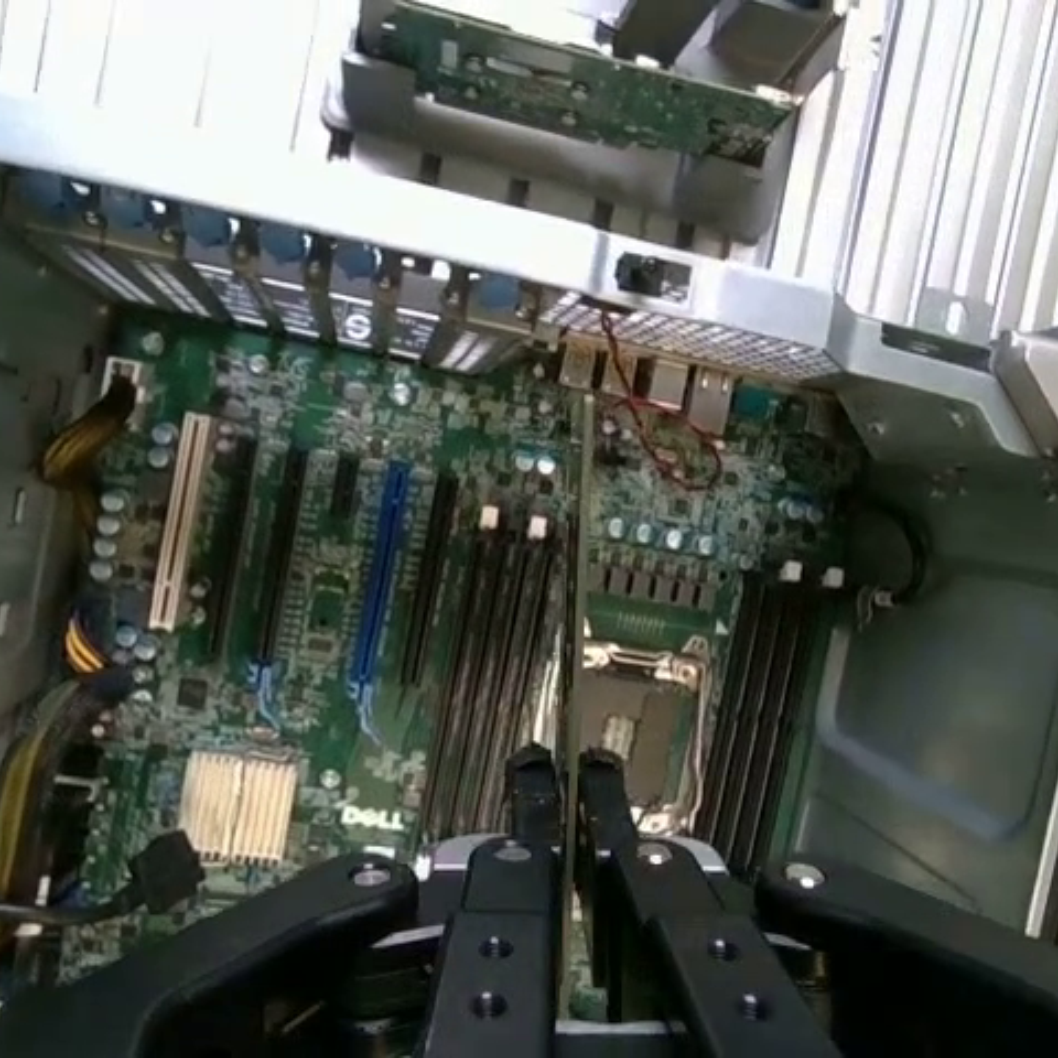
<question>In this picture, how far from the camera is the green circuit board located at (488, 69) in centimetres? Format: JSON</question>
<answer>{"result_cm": 32.4}</answer>
